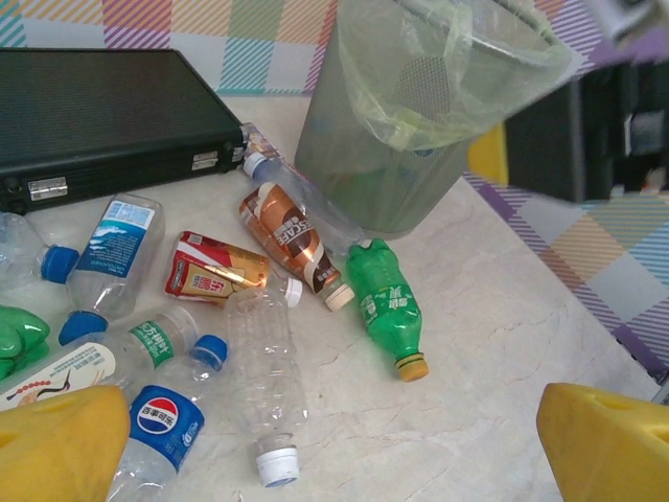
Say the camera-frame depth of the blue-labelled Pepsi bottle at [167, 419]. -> 0.29 m
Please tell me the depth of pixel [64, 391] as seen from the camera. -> 0.27 m
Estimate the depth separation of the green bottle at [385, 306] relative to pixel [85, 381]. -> 0.15 m
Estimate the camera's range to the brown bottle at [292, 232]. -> 0.45 m
